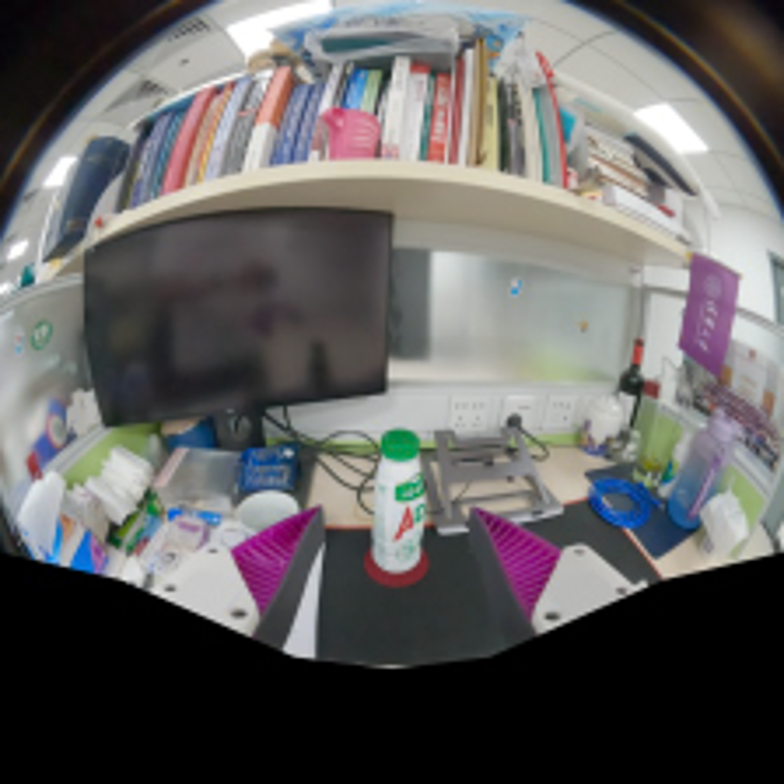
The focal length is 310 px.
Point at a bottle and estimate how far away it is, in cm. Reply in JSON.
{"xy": [397, 519], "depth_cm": 31.6}
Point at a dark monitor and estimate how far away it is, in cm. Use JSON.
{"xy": [225, 313], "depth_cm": 39.9}
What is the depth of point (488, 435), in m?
0.58
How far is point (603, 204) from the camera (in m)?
0.29
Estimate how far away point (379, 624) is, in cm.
27.8
